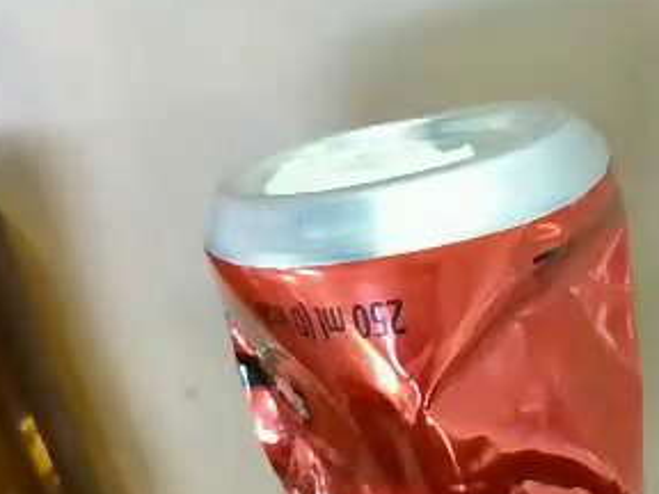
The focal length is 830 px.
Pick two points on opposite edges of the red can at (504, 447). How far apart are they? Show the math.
Real span ≈ 4.7 cm
Endpoints: (287, 487), (638, 423)
Span in pixels = √((638 - 287)² + (487 - 423)²) = 357 px
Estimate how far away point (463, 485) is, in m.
0.101
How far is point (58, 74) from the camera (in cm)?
15.2
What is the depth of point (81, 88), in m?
0.152
